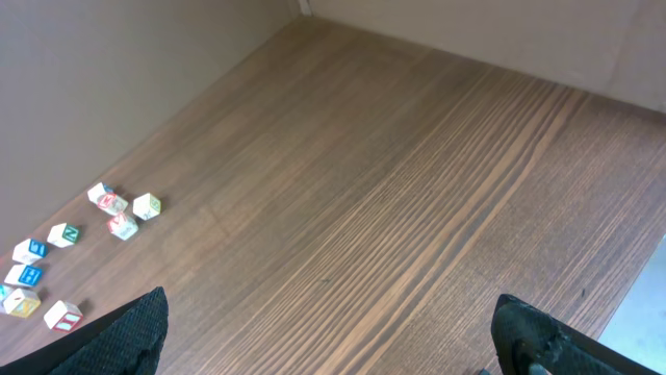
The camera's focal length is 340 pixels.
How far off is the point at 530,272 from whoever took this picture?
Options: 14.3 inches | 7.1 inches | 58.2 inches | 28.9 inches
14.3 inches

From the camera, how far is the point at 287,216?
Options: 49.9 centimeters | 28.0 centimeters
49.9 centimeters

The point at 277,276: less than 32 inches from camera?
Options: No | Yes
Yes

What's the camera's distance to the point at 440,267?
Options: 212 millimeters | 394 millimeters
394 millimeters

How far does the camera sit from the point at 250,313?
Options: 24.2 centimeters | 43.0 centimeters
43.0 centimeters

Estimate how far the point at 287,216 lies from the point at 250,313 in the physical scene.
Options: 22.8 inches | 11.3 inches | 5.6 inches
5.6 inches

